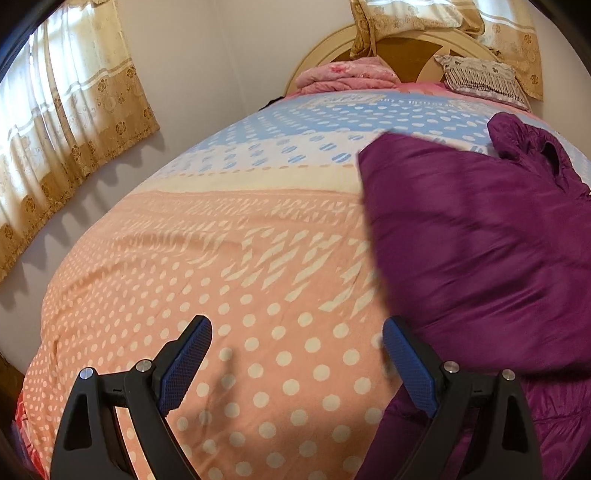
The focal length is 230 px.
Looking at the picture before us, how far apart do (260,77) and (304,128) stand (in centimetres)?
151.7

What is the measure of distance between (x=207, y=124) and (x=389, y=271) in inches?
68.51

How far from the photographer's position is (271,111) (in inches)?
29.05

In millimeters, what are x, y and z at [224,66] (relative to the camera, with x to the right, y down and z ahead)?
(-560, -1409, 1396)

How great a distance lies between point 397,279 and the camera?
0.353 feet

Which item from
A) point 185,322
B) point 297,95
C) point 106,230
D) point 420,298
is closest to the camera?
point 420,298

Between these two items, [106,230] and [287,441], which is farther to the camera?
[106,230]

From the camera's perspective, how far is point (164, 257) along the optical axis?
20.2 centimetres

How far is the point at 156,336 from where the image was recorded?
0.133m

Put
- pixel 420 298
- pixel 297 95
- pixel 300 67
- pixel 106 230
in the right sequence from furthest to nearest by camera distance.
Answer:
1. pixel 300 67
2. pixel 297 95
3. pixel 106 230
4. pixel 420 298

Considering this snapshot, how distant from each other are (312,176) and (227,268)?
0.490ft

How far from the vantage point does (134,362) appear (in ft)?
0.383

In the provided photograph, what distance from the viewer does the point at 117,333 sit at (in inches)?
5.56

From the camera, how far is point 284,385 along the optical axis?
0.323 feet

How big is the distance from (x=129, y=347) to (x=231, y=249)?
0.394 ft

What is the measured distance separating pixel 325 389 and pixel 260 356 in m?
0.040

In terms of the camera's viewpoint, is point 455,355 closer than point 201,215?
Yes

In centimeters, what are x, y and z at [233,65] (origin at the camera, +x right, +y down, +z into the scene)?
(-51.2, -146.1, 146.0)

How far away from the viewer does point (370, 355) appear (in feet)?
0.333

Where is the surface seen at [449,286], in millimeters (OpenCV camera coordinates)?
(70, 20, 86)

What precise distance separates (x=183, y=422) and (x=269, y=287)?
104mm

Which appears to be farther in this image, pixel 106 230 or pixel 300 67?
pixel 300 67

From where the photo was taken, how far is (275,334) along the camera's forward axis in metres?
0.120
